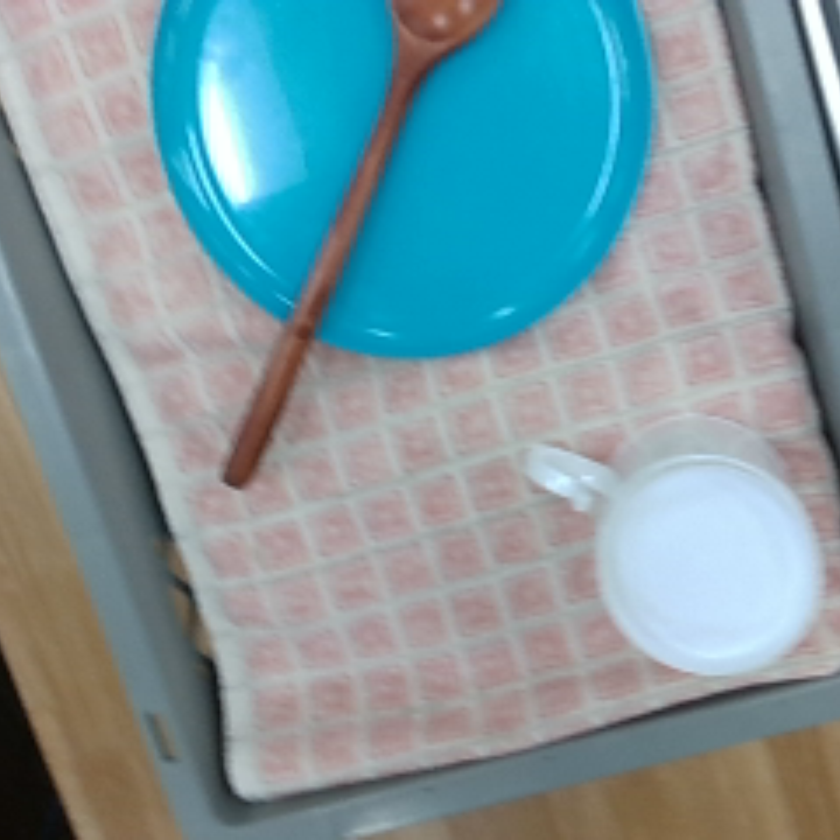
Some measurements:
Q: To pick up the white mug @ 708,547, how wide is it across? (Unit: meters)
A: 0.065 meters
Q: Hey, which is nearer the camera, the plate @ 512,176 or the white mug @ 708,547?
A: the white mug
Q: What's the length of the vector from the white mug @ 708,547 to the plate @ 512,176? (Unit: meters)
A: 0.151 meters
